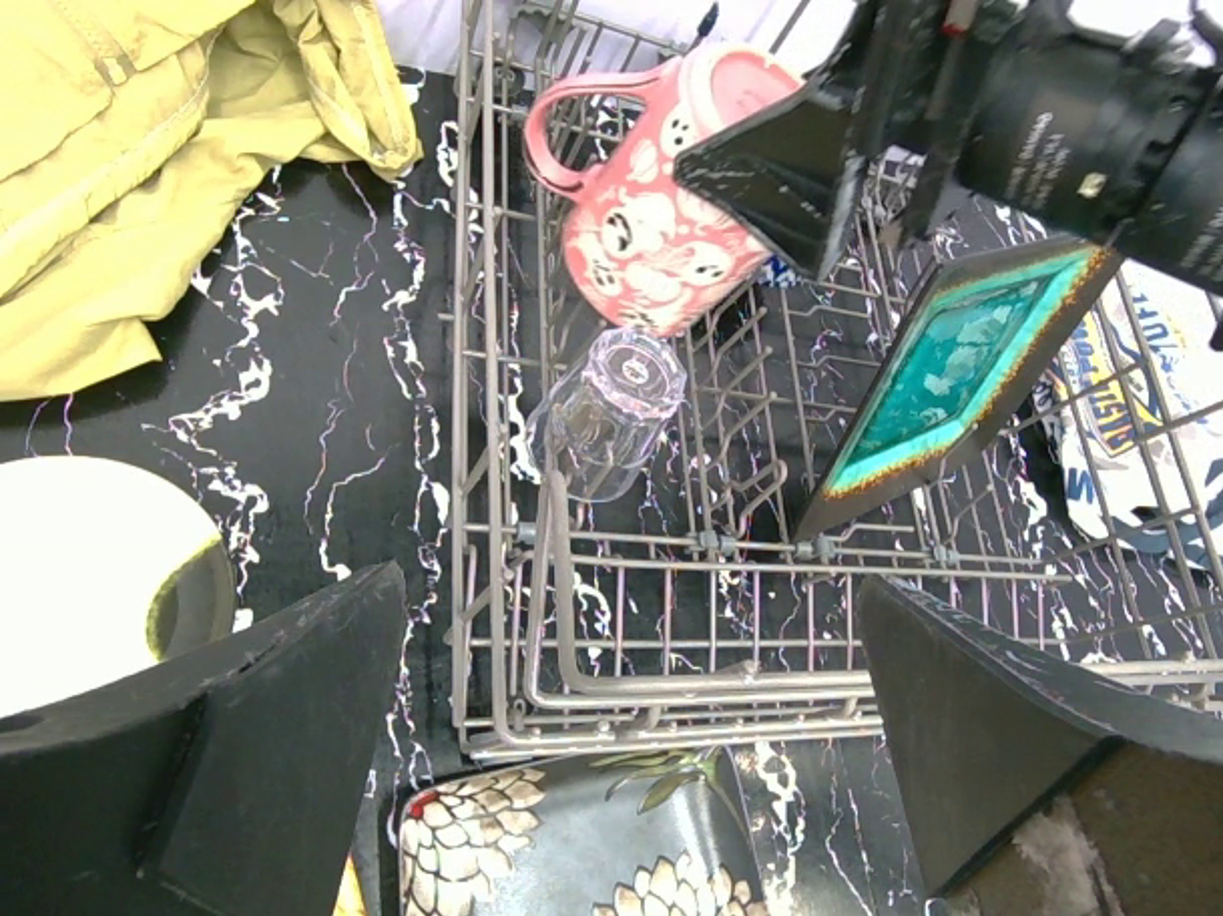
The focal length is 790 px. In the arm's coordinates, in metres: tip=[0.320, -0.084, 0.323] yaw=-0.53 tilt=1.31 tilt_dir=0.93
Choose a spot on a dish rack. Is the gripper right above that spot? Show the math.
Dish rack: at (663, 617)
Spot straight below the gripper: (416, 747)
Offset right in the picture ≈ 0.142 m
Offset up in the picture ≈ 0.086 m
Picture right, in the arm's axes = (cos(yaw), sin(yaw)) = (cos(-0.53), sin(-0.53)) = (0.863, -0.506)
Picture up, in the arm's axes = (-sin(yaw), cos(yaw)) = (0.506, 0.863)
Move = offset right * picture right + offset up * picture up = 0.142 * (0.863, -0.506) + 0.086 * (0.506, 0.863) = (0.166, 0.002) m
Goal = tip + move = (0.320, -0.084) + (0.166, 0.002) = (0.486, -0.082) m
Length of the move = sqrt(0.166^2 + 0.002^2) = 0.166 m
Lined up (within 0.02 m)? 0.166 >= 0.02, so no
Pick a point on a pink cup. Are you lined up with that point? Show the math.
Pink cup: at (657, 256)
Spot straight below the gripper: (416, 747)
Offset right in the picture ≈ 0.056 m
Offset up in the picture ≈ 0.194 m
Picture right, in the arm's axes = (cos(yaw), sin(yaw)) = (cos(-0.53), sin(-0.53)) = (0.863, -0.506)
Picture up, in the arm's axes = (-sin(yaw), cos(yaw)) = (0.506, 0.863)
Move = offset right * picture right + offset up * picture up = 0.056 * (0.863, -0.506) + 0.194 * (0.506, 0.863) = (0.146, 0.139) m
Goal = tip + move = (0.320, -0.084) + (0.146, 0.139) = (0.466, 0.055) m
Length of the move = sqrt(0.146^2 + 0.139^2) = 0.202 m
Lined up (within 0.02 m)? 0.202 >= 0.02, so no
